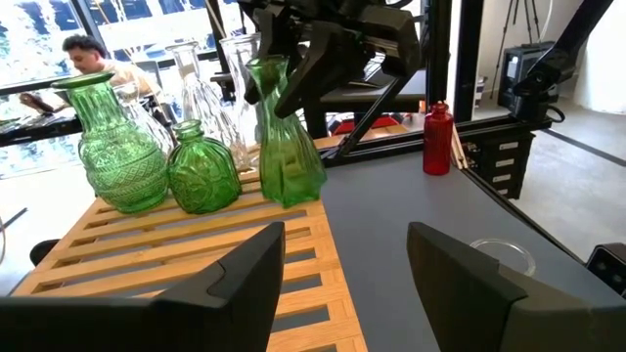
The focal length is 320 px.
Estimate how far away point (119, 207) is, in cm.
31.4
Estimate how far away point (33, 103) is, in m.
1.973
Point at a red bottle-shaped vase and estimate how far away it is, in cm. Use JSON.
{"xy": [437, 137], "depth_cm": 59.7}
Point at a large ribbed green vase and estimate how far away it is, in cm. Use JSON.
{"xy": [111, 147], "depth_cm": 28.9}
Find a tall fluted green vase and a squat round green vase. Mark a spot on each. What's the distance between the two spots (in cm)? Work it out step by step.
Tall fluted green vase: pixel (284, 137), depth ≈ 27.2 cm
Squat round green vase: pixel (200, 171), depth ≈ 28.9 cm
Offset across the image ≈ 8.4 cm
Depth offset = 28.9 - 27.2 = 1.7 cm
Straight-line distance = √(offset across the image² + depth offset²) = √(8.4² + 1.7²) = 8.6 cm
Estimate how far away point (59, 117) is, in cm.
175.9
